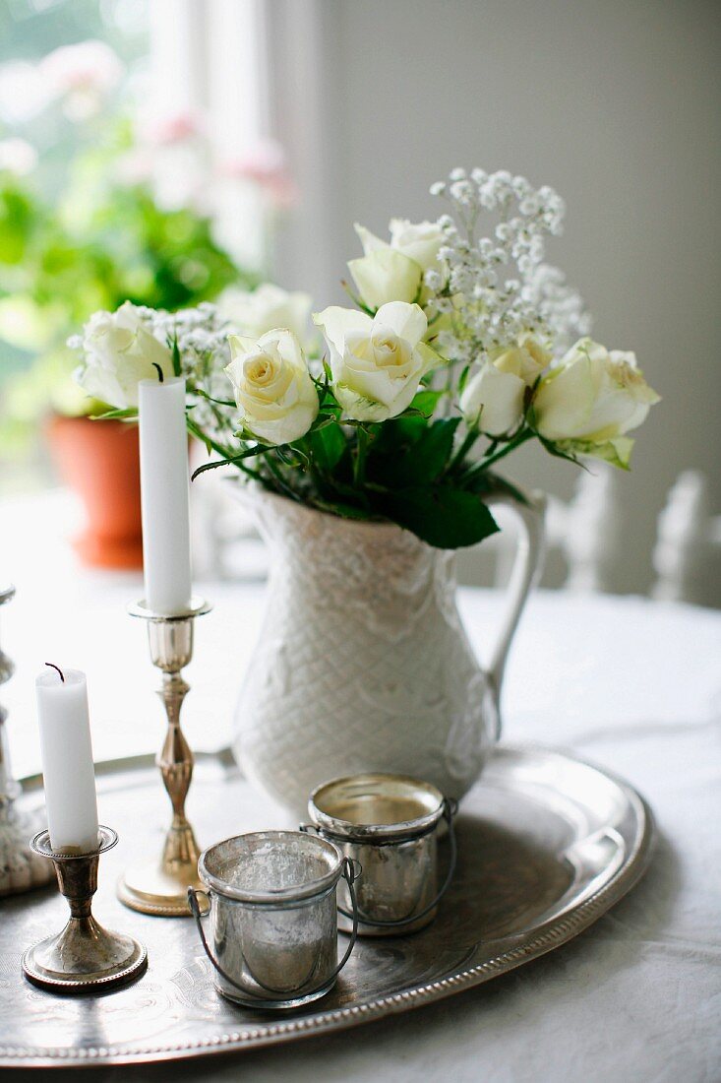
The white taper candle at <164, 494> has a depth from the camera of 898 millimetres.
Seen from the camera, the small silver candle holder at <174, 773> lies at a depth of 948 millimetres.
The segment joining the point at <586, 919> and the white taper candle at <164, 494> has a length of 323 millimetres.
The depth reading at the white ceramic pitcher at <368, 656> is 959 millimetres.
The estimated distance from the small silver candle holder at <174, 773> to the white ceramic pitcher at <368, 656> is 129 millimetres.
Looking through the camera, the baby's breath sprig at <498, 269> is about 962 millimetres away.
